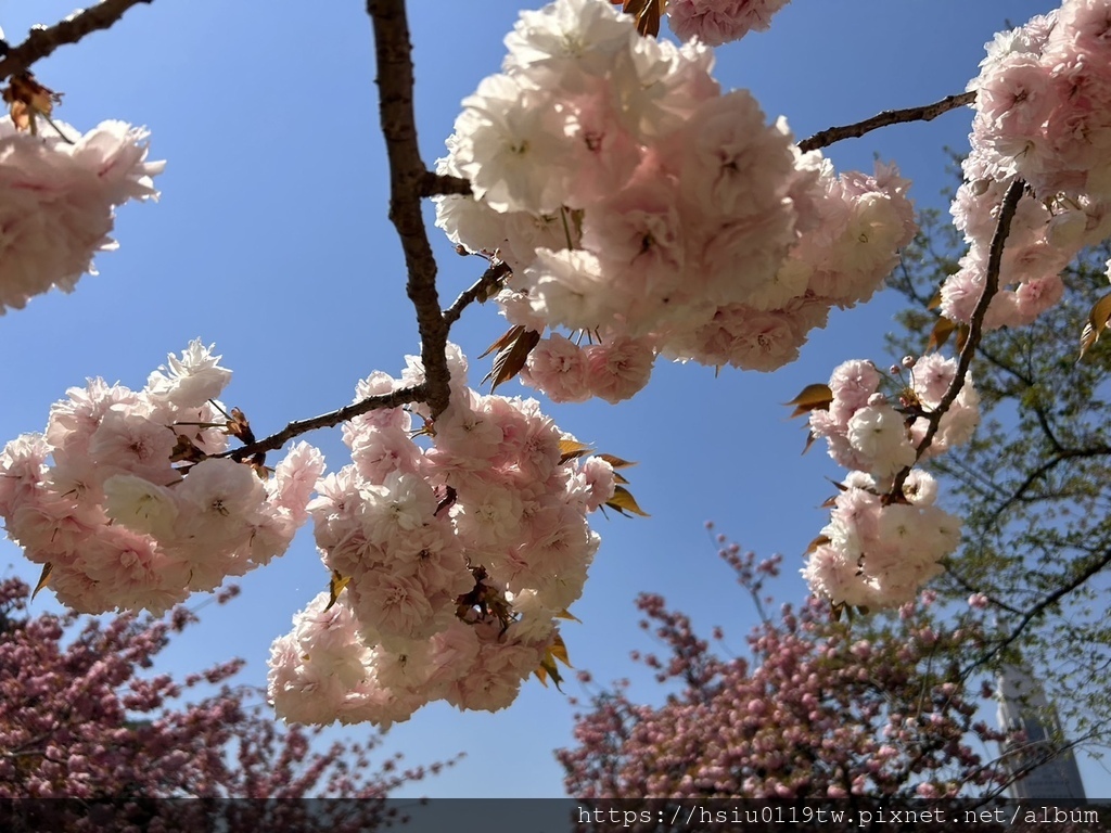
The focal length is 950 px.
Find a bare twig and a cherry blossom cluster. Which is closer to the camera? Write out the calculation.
Bare twig: pixel (973, 328), depth ≈ 70.4 cm
Cherry blossom cluster: pixel (438, 556), depth ≈ 50.6 cm
Compare the depths: 50.6 < 70.4
Closer to the camera: cherry blossom cluster
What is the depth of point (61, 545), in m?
0.516
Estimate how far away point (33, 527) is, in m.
0.507
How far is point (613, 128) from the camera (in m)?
0.343
